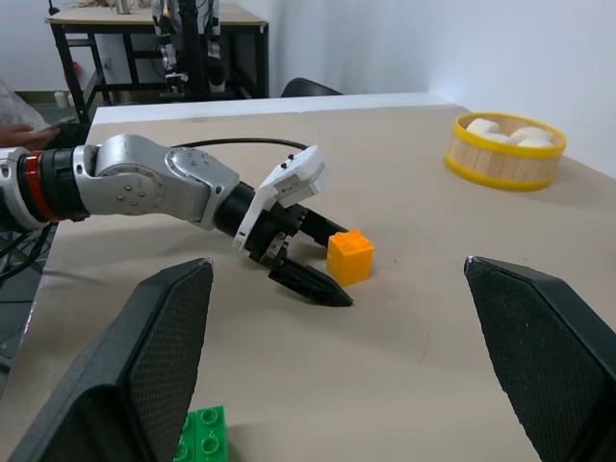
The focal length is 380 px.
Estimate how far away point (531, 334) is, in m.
0.075
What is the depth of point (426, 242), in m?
0.413
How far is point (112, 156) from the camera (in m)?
0.297
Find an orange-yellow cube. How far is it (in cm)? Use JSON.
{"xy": [349, 249], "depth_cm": 33.6}
